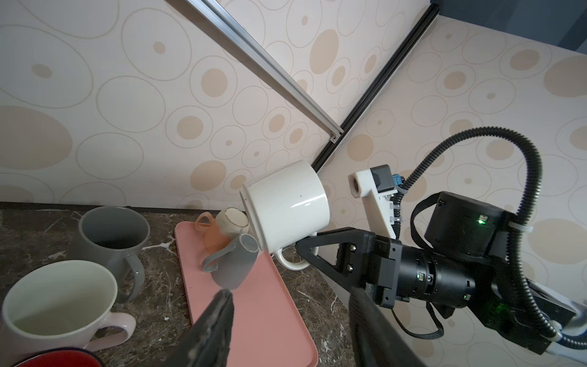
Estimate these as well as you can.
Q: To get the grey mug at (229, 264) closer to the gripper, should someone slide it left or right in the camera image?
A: Right.
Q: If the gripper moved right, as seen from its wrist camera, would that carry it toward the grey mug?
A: No.
